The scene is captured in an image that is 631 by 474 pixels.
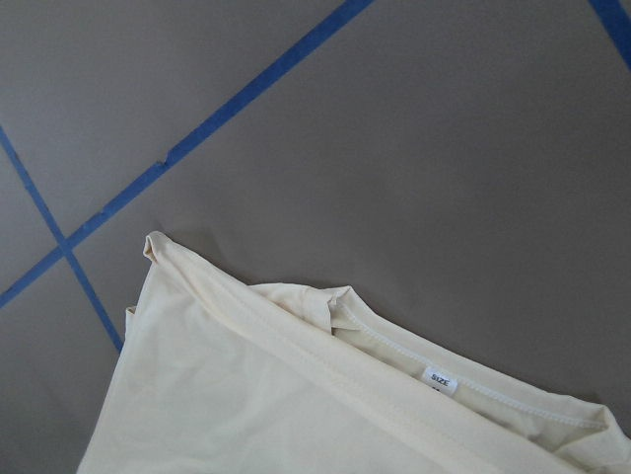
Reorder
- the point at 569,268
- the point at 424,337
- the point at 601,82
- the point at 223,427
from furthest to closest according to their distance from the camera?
the point at 223,427 → the point at 424,337 → the point at 569,268 → the point at 601,82

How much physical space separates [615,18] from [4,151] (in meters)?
0.432

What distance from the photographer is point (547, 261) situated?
0.785ft

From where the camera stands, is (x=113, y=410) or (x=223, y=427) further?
(x=113, y=410)

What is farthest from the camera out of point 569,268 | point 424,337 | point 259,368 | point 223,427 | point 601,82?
point 223,427

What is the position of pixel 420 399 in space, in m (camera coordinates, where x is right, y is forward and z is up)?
(0.061, 0.269, -0.096)

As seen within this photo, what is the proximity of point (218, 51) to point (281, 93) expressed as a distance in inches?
1.95

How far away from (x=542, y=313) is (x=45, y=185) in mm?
369

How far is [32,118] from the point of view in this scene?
0.357m

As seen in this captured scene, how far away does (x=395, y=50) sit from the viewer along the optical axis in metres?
0.249

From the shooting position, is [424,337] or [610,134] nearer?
[610,134]

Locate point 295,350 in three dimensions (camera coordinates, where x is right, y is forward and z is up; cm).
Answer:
(-1.4, 29.9, -7.5)

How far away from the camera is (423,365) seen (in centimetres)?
27.3

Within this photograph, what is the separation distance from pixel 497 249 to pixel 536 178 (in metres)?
0.042

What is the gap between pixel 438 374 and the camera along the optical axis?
27.0 centimetres

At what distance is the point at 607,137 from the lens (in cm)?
21.9

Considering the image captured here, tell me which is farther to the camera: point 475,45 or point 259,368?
point 259,368

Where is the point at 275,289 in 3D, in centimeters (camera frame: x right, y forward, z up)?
(-2.7, 30.2, -3.6)

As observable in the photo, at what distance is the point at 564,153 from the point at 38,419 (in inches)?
19.25

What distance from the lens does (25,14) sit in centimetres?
34.1

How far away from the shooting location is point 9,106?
36.5 centimetres

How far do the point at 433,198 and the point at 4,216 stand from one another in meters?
0.363

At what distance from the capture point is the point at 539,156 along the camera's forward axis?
0.760ft
